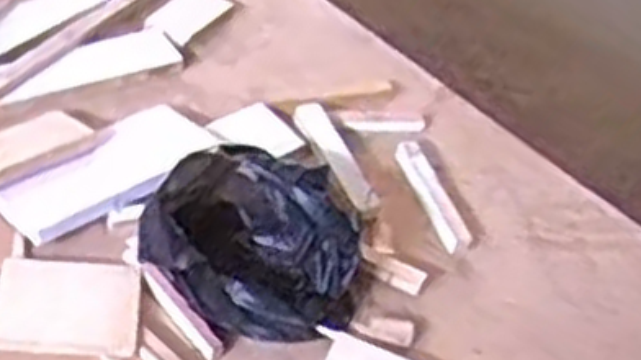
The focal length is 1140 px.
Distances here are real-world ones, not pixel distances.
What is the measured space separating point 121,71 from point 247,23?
0.15m

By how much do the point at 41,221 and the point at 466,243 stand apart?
396 mm

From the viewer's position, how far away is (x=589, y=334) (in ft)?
3.37

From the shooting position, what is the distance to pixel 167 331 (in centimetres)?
95.5

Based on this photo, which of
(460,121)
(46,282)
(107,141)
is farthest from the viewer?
(460,121)

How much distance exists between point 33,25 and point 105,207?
0.858 ft

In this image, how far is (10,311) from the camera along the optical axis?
937 millimetres

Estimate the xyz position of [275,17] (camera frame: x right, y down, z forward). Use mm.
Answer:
(-51, -181, 1289)

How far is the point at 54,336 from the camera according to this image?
92.7cm

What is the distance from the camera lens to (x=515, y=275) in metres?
1.07

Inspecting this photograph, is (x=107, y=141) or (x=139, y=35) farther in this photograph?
(x=139, y=35)

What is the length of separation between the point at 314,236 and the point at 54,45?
0.39 meters

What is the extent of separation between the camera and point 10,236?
3.282ft

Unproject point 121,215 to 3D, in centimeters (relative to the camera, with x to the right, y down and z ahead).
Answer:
(-18.1, 3.1, 102.6)

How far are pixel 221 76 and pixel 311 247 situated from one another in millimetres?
305

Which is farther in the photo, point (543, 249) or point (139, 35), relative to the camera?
point (139, 35)

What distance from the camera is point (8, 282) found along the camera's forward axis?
954 millimetres

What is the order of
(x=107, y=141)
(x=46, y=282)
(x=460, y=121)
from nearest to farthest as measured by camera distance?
(x=46, y=282) < (x=107, y=141) < (x=460, y=121)

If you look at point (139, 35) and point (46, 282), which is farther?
point (139, 35)

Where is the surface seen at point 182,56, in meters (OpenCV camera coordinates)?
(-0.147, -0.132, 1.217)

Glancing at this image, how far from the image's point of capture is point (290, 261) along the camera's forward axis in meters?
1.01

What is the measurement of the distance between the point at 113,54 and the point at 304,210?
0.35m

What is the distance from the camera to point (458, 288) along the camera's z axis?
1.06 meters
